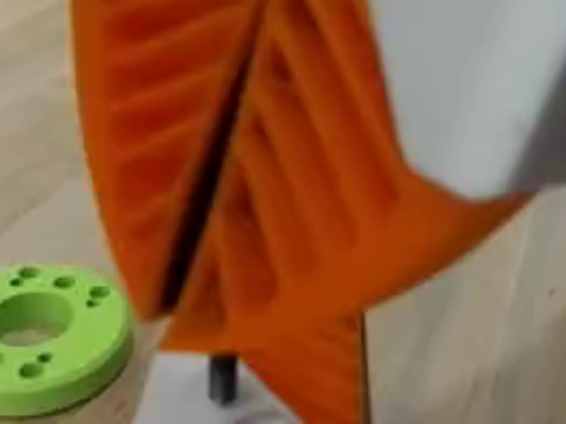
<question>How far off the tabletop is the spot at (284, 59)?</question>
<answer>9.3 inches.</answer>
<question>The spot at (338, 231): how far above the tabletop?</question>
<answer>8.8 inches.</answer>
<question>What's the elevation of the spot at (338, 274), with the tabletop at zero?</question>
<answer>8.6 inches.</answer>
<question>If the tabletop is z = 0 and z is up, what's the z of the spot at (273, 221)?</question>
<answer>8.7 inches.</answer>
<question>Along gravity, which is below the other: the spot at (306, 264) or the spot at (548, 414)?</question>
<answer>The spot at (548, 414).</answer>
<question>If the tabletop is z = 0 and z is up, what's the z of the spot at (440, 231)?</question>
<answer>9.0 inches.</answer>
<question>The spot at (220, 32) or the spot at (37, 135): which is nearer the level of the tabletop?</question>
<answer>The spot at (37, 135).</answer>
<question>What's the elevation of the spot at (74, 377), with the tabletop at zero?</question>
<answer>0.8 inches.</answer>
